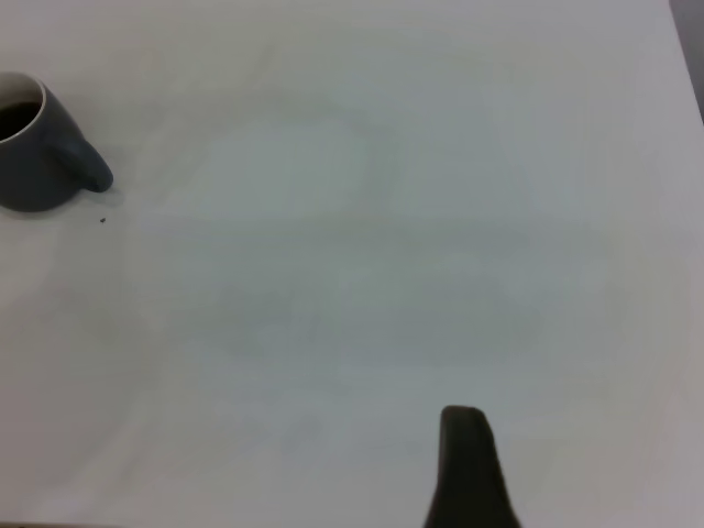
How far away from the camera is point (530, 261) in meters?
0.540

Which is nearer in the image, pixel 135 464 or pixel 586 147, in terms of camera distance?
pixel 135 464

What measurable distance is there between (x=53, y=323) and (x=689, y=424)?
0.472 meters

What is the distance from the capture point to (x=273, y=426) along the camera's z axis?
47.6 cm

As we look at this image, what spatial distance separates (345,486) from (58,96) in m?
0.446

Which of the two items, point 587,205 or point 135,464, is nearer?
point 135,464

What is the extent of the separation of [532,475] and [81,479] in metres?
0.306

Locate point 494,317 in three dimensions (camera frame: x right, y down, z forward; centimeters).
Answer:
(11.4, 3.7, 51.6)

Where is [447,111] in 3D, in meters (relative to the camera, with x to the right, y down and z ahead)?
(0.093, -0.146, 0.618)

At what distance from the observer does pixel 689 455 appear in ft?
1.520

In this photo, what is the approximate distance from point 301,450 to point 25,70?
0.457 metres

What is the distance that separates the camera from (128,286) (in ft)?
1.745

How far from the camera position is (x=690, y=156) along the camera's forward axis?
590mm

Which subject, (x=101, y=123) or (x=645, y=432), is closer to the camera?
(x=645, y=432)

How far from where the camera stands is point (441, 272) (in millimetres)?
535

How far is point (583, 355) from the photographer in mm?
500

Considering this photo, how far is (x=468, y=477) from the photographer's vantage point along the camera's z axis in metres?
0.098

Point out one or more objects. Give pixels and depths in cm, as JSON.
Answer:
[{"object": "cup", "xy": [28, 154], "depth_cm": 52.2}]
